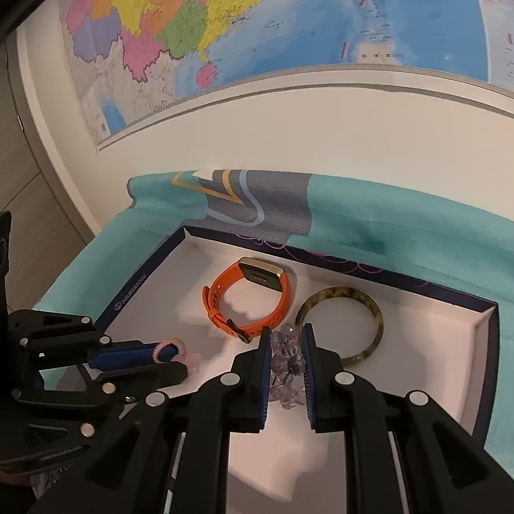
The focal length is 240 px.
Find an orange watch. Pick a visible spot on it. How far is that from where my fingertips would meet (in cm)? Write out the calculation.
Where the fingertips would meet: at (286, 340), depth ≈ 12.9 cm
Orange watch: at (264, 273), depth ≈ 18.7 cm
Forward = object depth − fingertip depth = 18.7 − 12.9 = 5.8 cm
Right of the fingertips ≈ -1.7 cm
Down from the fingertips ≈ -3.6 cm
Straight-line distance = √(forward² + right² + down²) = √(5.8² + (-1.7)² + (-3.6)²) = 7.0 cm
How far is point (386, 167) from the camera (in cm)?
19.1
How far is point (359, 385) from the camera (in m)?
0.074
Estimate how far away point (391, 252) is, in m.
0.220
